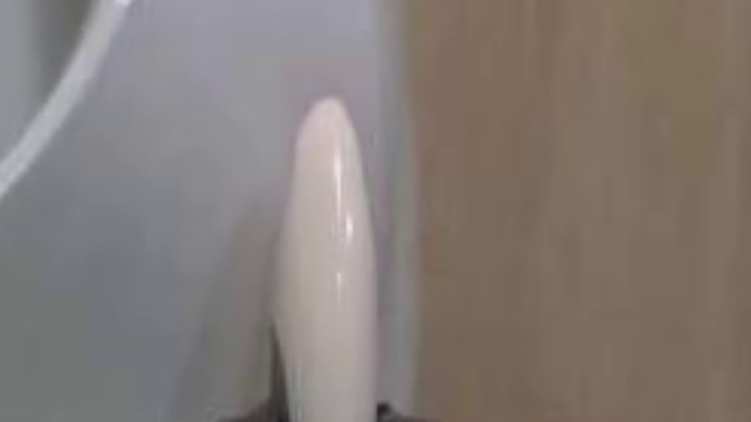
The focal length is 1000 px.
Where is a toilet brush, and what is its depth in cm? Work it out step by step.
Pixel: (323, 296)
Opposite edges: (276, 333), (376, 328)
Span in the image = √((376 - 276)² + (333 - 328)²) = 100 px
Physical span ≈ 1.9 cm
Depth = focal length × physical span / span in the image = 1000 × 1.9 / 100 = 19.0 cm
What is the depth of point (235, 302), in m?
0.23
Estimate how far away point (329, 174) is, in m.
0.20
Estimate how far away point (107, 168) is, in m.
0.20
